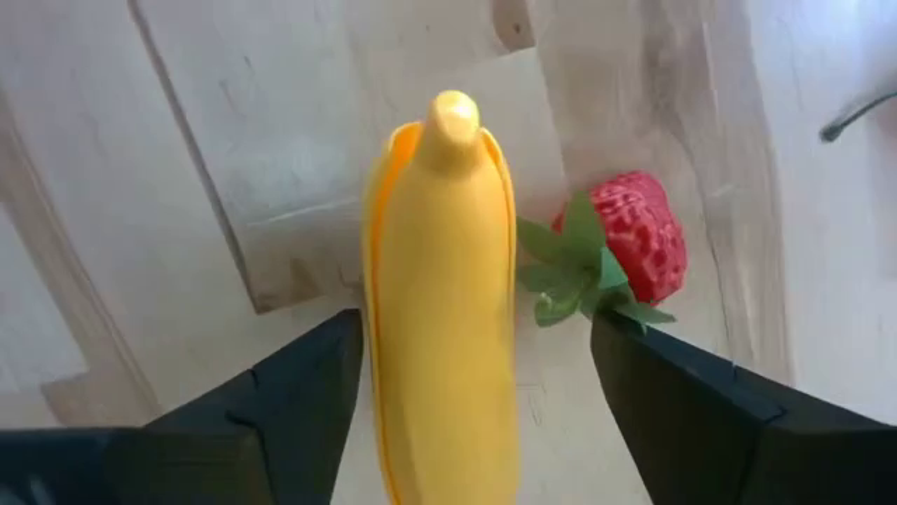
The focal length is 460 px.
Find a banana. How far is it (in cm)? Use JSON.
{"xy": [437, 303], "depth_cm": 8.7}
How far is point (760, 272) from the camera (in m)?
0.131
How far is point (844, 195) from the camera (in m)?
0.129
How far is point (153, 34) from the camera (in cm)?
10.0
